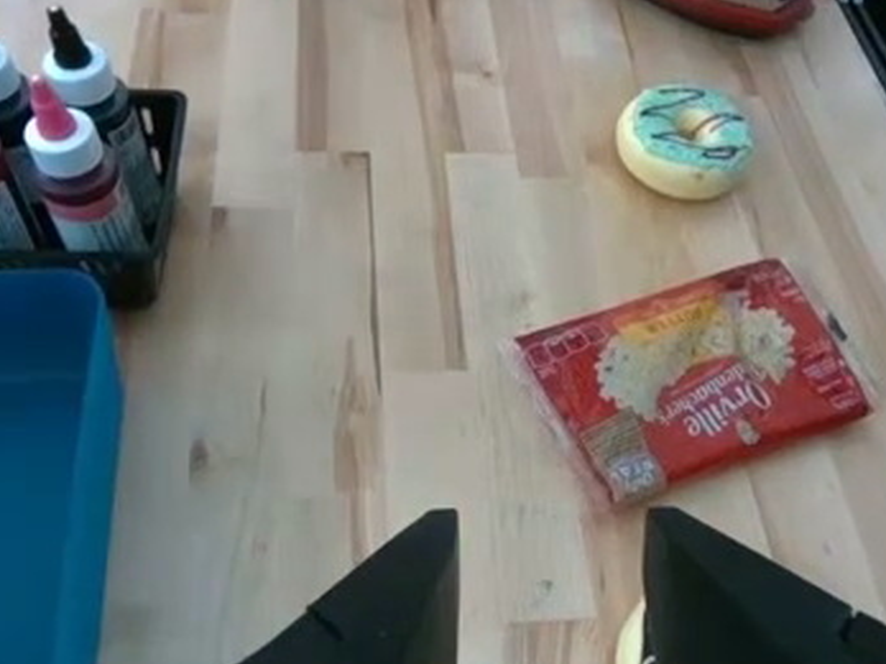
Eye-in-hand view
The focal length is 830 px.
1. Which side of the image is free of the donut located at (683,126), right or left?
left
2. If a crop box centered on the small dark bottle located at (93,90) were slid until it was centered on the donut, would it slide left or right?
right
